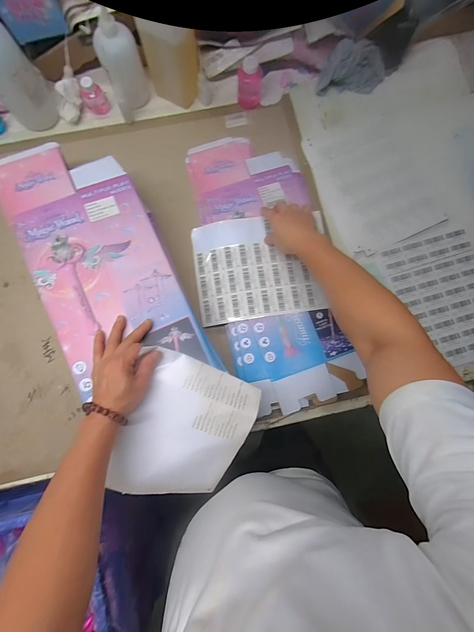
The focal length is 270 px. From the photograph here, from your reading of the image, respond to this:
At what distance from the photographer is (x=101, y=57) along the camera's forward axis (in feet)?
1.767

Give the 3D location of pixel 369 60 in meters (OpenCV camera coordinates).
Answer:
(0.309, -0.596, 0.632)

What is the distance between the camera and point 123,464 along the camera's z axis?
1.309 ft

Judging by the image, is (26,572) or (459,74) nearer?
(26,572)

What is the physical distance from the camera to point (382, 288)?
1.092 feet

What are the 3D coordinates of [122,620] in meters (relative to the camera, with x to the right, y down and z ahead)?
(-0.190, 0.507, 0.451)

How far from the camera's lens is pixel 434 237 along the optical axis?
0.595 meters

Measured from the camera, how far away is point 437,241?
595 millimetres

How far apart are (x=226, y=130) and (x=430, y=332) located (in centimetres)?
65.1

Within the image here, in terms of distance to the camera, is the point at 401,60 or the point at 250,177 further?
the point at 401,60

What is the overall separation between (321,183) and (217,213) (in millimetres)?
259

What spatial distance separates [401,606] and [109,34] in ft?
2.840

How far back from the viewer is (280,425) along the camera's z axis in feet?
1.768

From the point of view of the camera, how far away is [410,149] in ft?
2.053

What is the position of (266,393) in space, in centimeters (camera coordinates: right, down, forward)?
(5.5, 14.7, 51.4)

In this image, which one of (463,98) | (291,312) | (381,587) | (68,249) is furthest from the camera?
(463,98)

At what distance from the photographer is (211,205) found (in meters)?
0.573

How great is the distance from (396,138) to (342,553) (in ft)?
2.570

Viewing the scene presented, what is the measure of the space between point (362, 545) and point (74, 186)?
0.606 meters

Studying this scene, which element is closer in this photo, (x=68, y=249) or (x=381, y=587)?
(x=381, y=587)

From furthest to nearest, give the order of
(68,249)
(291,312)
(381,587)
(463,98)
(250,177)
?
(463,98), (250,177), (291,312), (68,249), (381,587)

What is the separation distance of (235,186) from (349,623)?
628 millimetres

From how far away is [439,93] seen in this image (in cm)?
65.9
